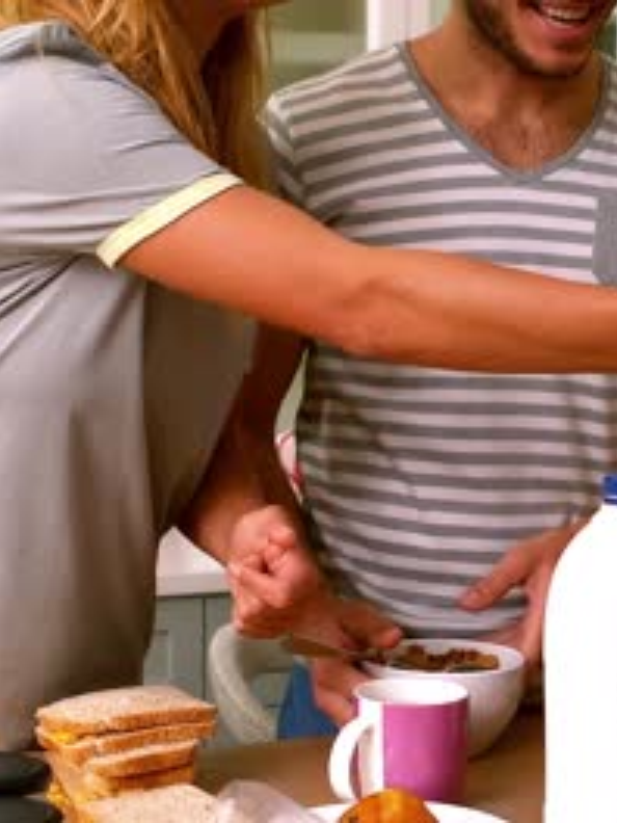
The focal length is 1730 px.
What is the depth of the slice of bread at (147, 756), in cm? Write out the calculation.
Endpoints: (82, 767), (200, 745)
Physical size ≈ 8.3 cm
Size in pixels = √((200 − 82)² + (767 − 745)²) = 120 px
Depth = focal length × physical size / size in pixels = 1730 × 8.3 / 120 = 119.7 cm
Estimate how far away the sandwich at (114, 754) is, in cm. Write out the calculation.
Endpoints: (35, 726), (214, 726)
Physical size ≈ 12.6 cm
Size in pixels = 214 − 35 = 179 px
Depth = focal length × physical size / size in pixels = 1730 × 12.6 / 179 = 121.8 cm
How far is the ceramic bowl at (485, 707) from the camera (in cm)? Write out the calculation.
Endpoints: (402, 640), (509, 725)
Physical size ≈ 10.4 cm
Size in pixels = √((509 − 402)² + (725 − 640)²) = 137 px
Depth = focal length × physical size / size in pixels = 1730 × 10.4 / 137 = 131.3 cm
